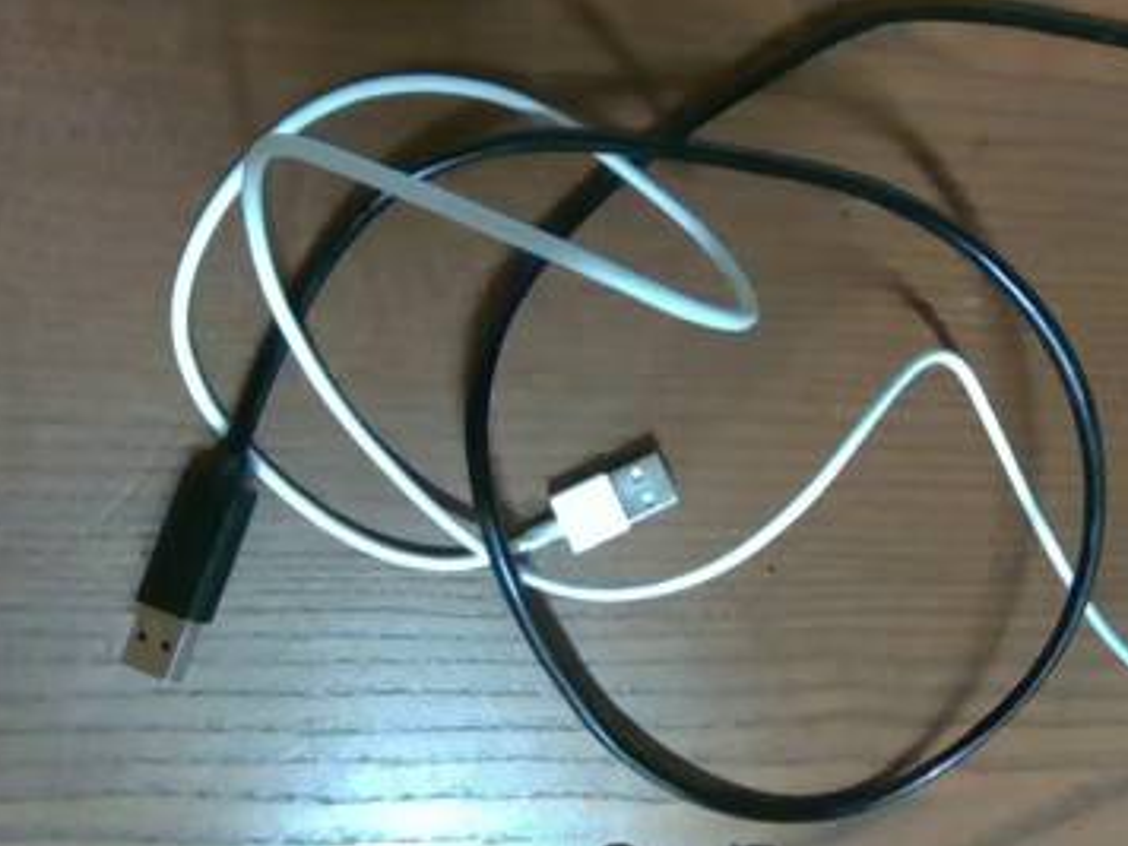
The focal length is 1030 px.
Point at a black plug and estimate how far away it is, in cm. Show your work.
Position in the image: (210, 508)
Opposite edges: (156, 547), (231, 574)
Size in the image = sqrt((231 - 156)^2 + (574 - 547)^2) = 80 px
Actual size: about 1.5 cm
Depth = focal length * actual size / size in the image = 1030 * 1.5 / 80 = 19.3 cm
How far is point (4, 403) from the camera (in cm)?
18.9
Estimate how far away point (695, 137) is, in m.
0.218
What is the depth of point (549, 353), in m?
0.218
